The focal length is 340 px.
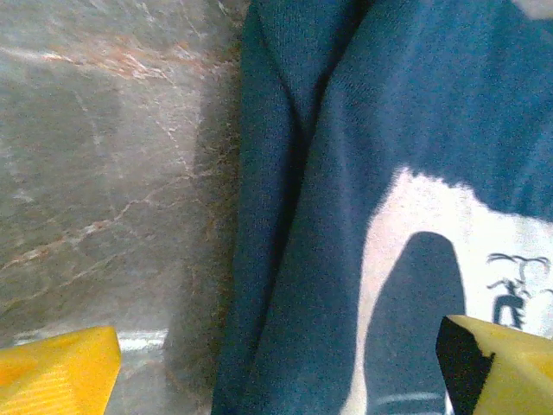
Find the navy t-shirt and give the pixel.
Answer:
(346,217)

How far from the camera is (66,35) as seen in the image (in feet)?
0.292

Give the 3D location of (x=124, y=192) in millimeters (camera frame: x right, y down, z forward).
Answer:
(-46, -5, 105)

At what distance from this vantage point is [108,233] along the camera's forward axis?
0.105 meters

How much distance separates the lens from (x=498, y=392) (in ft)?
0.227

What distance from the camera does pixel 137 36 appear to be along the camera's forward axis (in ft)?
0.320

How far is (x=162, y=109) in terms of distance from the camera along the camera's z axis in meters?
0.105

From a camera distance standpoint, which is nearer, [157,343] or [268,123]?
[268,123]

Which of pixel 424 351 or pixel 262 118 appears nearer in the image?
pixel 262 118

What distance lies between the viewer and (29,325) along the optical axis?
100mm

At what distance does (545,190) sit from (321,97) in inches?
5.34

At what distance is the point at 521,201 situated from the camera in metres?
0.156

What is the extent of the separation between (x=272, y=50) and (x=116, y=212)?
6.7cm

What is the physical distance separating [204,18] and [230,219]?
0.219ft

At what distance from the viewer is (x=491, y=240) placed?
153 mm

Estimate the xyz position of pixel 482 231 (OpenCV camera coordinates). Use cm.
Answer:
(9.3, 1.0, 14.9)

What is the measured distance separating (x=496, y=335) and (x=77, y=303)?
0.115 meters

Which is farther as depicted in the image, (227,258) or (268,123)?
(227,258)
